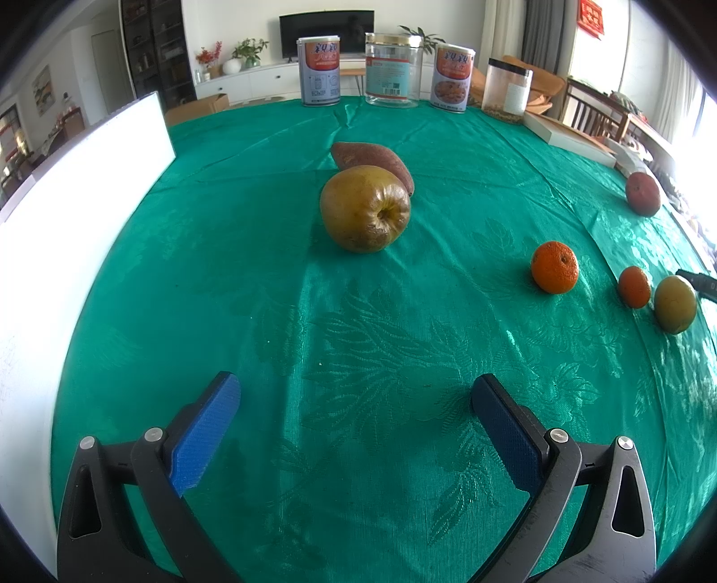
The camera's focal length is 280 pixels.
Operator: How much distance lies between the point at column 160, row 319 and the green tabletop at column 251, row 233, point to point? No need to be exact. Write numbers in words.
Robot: three inches
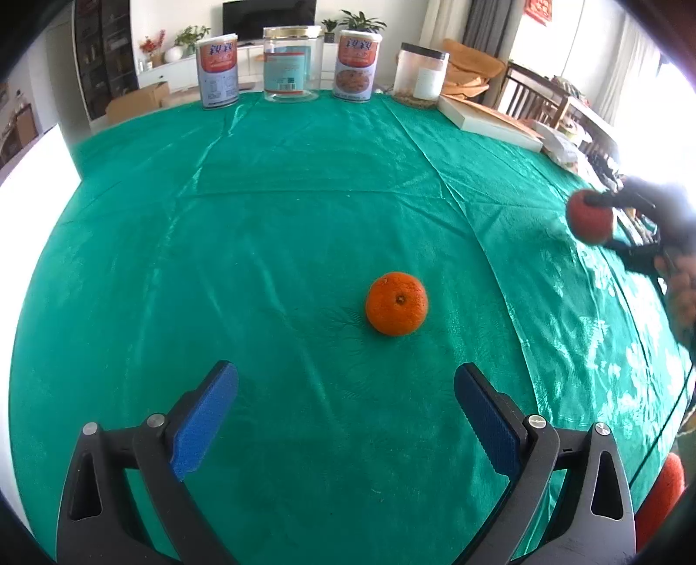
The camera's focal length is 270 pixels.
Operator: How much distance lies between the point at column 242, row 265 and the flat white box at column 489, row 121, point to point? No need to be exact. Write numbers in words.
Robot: seventeen inches
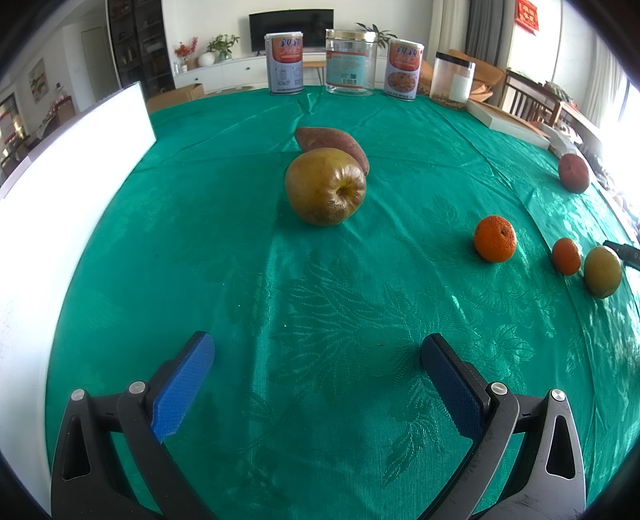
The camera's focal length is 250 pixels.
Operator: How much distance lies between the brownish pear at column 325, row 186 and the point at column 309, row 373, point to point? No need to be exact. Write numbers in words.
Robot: four inches
